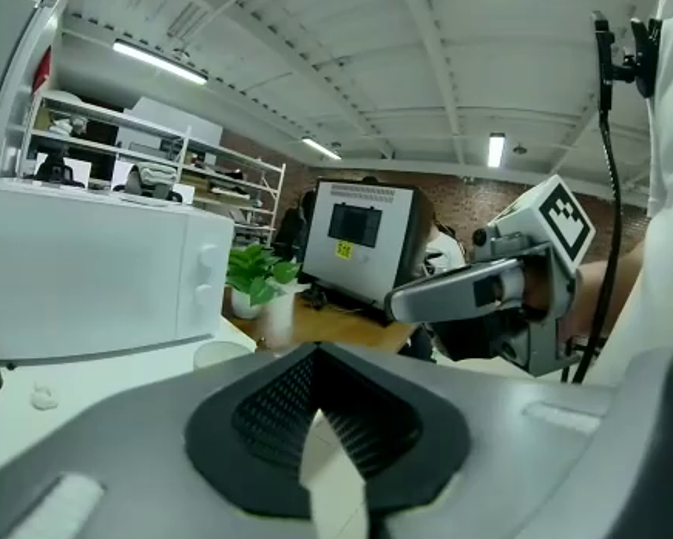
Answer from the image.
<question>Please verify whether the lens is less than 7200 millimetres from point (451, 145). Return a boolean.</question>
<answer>true</answer>
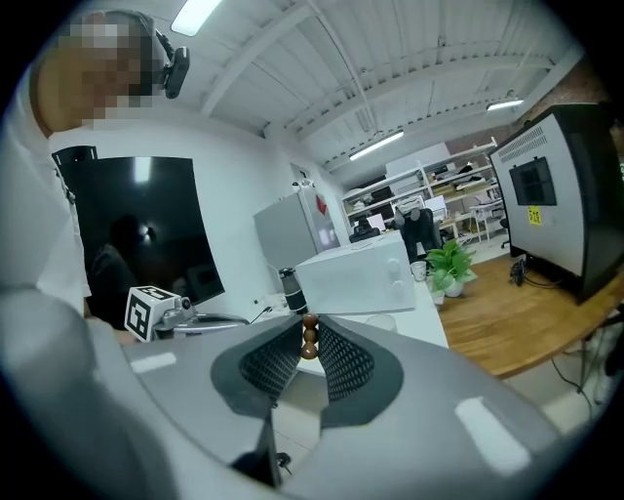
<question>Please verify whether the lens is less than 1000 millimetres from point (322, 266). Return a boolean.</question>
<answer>true</answer>
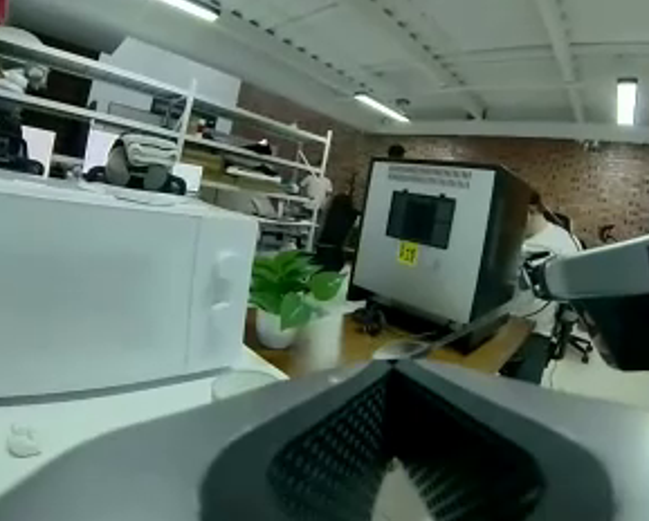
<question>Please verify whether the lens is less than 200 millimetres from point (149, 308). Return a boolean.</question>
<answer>false</answer>
